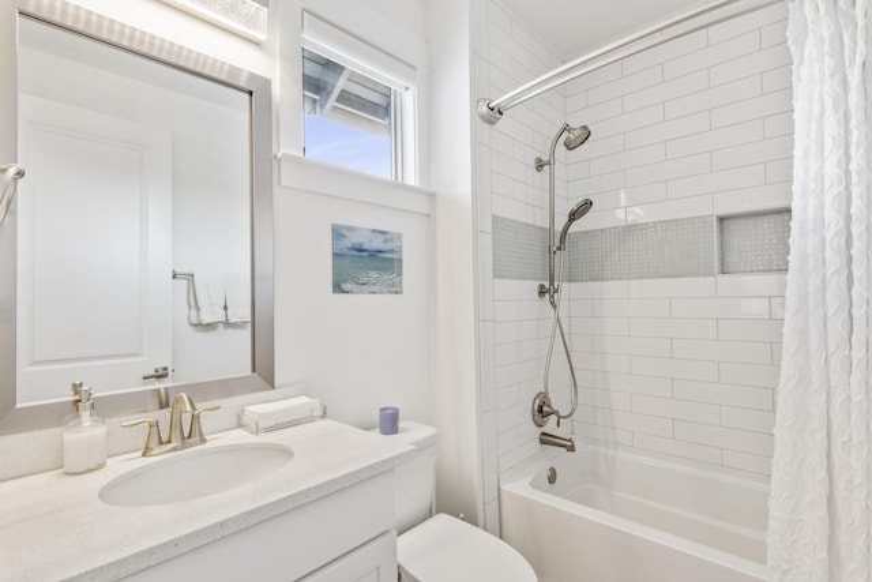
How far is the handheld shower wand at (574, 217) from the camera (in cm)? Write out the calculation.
Edge pixels: (588, 198), (556, 249)
Physical size ≈ 30.7 cm
Apparent size = sqrt((588 - 556)^2 + (249 - 198)^2) = 60 px
Focal length ≈ 430 px
Depth = focal length * physical size / apparent size = 430 * 30.7 / 60 = 220.0 cm
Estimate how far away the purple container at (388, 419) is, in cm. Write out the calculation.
Edge pixels: (388, 406), (388, 435)
Physical size ≈ 10.6 cm
Apparent size = 435 - 406 = 29 px
Depth = focal length * physical size / apparent size = 430 * 10.6 / 29 = 157.2 cm
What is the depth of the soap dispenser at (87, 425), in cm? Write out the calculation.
Edge pixels: (83, 386), (83, 473)
Physical size ≈ 19.9 cm
Apparent size = 473 - 386 = 87 px
Depth = focal length * physical size / apparent size = 430 * 19.9 / 87 = 98.4 cm
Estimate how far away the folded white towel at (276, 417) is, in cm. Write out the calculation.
Edge pixels: (239, 422), (323, 405)
Physical size ≈ 25.3 cm
Apparent size = sqrt((323 - 239)^2 + (422 - 405)^2) = 86 px
Depth = focal length * physical size / apparent size = 430 * 25.3 / 86 = 126.5 cm
